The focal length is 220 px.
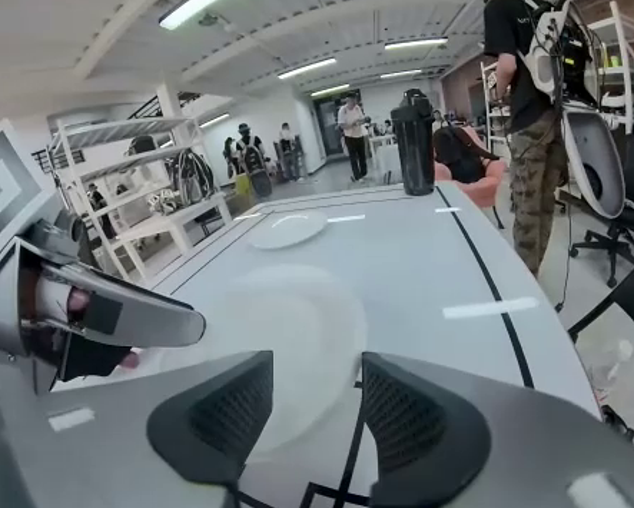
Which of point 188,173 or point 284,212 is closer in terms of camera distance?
point 284,212

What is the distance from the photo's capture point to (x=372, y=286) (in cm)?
21.9

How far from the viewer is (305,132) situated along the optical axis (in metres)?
5.22

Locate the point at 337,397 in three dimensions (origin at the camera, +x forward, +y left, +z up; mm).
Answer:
(126, -13, -92)

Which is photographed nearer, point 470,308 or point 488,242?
point 470,308

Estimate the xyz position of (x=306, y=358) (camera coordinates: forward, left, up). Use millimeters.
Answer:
(150, 7, -76)

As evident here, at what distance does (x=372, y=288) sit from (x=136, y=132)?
3.50 metres

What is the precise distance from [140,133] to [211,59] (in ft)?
5.51

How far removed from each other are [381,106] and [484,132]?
2834 millimetres

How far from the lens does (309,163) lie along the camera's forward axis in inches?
223.11

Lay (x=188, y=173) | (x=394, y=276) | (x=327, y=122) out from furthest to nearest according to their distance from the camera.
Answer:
1. (x=327, y=122)
2. (x=188, y=173)
3. (x=394, y=276)

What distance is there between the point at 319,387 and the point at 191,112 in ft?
22.11

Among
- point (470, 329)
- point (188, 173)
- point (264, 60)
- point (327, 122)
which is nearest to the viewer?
point (470, 329)

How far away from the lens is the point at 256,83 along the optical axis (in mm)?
4228

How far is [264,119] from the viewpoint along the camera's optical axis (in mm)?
4959

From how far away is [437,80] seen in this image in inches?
182.49

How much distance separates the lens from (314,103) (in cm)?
524.9

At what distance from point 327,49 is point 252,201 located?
138.92 inches

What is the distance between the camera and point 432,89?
4786 millimetres

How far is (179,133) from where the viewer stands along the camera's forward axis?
2.88 m

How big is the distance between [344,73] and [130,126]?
5.32 meters

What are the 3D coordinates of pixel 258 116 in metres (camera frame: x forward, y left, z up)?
(4.932, 1.533, 3.562)

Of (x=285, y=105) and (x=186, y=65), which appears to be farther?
(x=285, y=105)
